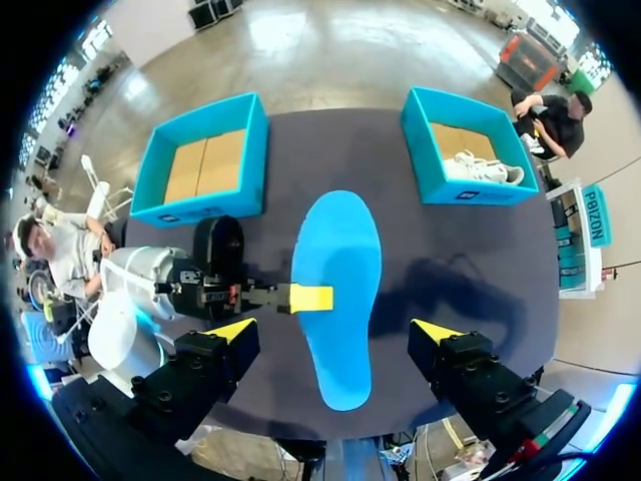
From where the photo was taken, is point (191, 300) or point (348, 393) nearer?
point (191, 300)

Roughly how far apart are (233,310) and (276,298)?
5.0 cm

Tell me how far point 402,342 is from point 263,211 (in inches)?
18.41

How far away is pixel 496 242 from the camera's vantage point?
49.4 cm

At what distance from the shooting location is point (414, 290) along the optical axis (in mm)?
475

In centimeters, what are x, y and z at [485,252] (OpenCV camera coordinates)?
(42.8, 1.6, 49.0)

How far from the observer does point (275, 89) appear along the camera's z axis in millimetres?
1512

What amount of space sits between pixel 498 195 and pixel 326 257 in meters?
0.524

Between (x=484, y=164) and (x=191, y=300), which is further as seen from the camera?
(x=484, y=164)

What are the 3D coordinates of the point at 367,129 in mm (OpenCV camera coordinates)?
(94, -338, 541)

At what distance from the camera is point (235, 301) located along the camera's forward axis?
0.181 metres

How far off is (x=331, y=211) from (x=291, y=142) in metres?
0.423

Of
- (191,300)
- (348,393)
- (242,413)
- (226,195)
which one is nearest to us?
(191,300)

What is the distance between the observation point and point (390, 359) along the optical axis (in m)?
0.449

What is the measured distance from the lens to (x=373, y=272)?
0.200 m

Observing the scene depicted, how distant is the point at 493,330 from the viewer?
45.3cm

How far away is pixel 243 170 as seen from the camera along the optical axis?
37.5 cm

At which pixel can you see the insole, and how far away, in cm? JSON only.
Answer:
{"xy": [341, 291], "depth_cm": 19.7}
